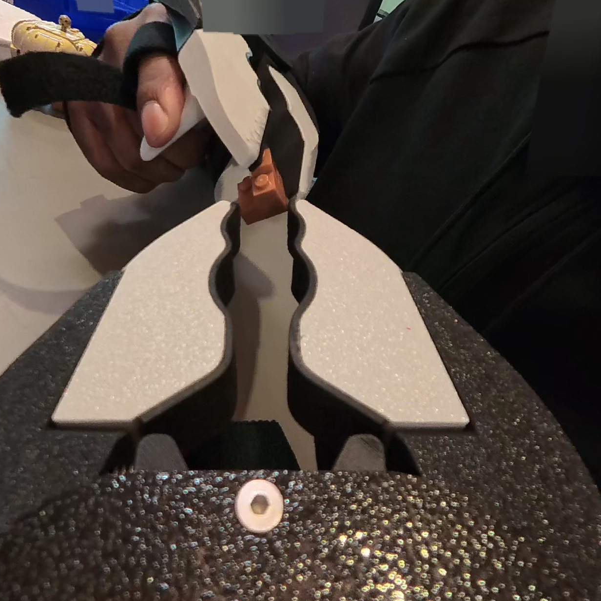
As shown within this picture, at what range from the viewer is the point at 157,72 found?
0.443 feet

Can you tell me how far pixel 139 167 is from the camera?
19.2 cm

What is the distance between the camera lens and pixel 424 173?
0.285 metres

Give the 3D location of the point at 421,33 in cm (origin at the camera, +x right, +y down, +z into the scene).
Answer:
(9.3, -21.0, 28.7)

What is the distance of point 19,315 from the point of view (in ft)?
0.595

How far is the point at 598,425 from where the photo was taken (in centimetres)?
21.2

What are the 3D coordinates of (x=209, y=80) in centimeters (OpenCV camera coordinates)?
(-3.1, -7.5, 12.0)

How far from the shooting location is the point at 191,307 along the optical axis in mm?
83

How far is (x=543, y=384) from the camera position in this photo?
228mm

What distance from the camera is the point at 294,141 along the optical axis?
146 millimetres

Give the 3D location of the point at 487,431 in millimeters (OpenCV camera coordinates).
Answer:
(28, 19, 68)

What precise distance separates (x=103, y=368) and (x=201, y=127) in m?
0.156

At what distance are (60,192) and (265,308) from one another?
16.8cm

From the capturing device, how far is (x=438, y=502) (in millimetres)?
56
